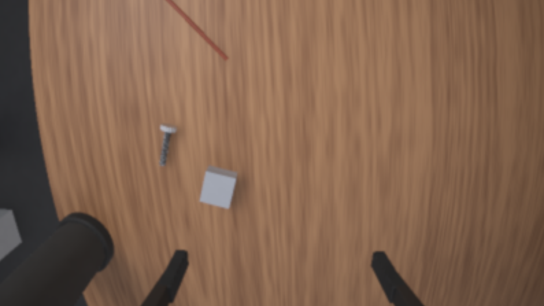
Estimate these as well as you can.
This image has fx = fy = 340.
The camera sees the block at 218,187 at a depth of 37.9 centimeters.
From where the picture was taken, pixel 322,198 is about 41.0 centimeters away.
Along the camera's viewing axis, pixel 221,249 is 42.6 centimeters out.
The camera sees pixel 104,28 at a depth of 34.7 centimeters.
The bolt at 166,140 appears at a camera distance of 37.2 centimeters.
Pixel 82,220 appears at a camera distance of 39.3 centimeters.
The distance of the bolt at 166,140 from the block at 218,187 is about 7.9 centimeters.
